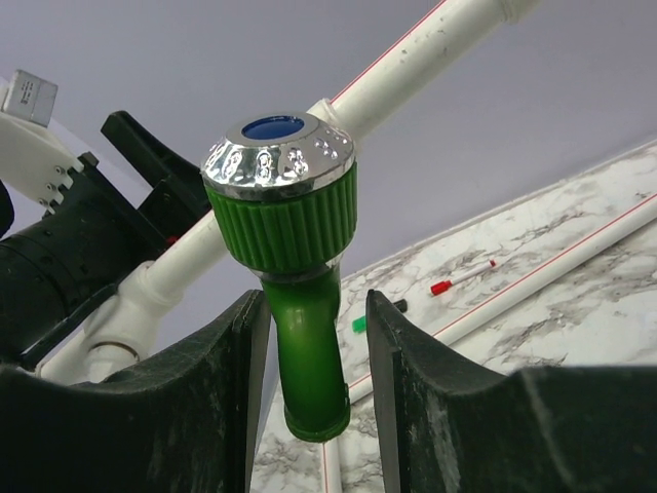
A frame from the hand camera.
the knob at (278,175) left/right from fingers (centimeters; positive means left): 0.6
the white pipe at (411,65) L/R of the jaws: right
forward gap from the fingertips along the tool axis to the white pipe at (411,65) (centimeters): 9.8
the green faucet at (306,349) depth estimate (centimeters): 11.8
